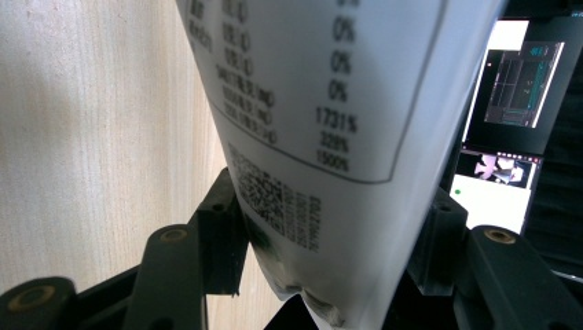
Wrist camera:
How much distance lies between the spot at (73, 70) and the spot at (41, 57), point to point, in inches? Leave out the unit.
0.5
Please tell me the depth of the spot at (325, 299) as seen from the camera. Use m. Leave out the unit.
0.079
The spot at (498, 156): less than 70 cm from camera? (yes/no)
No.
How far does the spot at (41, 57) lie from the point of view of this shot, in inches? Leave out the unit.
4.9
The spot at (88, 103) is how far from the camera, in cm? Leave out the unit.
14.5
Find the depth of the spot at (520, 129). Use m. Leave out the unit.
1.183
